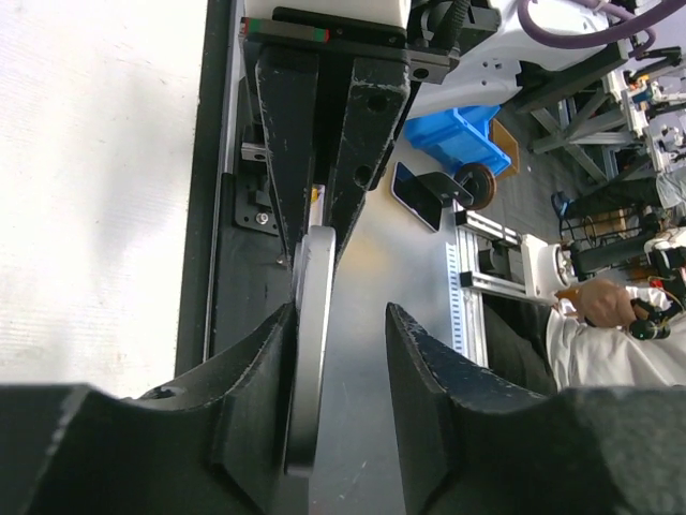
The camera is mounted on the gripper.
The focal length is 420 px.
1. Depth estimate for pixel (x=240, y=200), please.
49 centimetres.
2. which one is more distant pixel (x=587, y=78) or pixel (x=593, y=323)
Pixel (x=593, y=323).
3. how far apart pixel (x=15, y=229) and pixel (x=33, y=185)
4 centimetres.
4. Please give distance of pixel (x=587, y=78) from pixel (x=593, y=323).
78 centimetres.
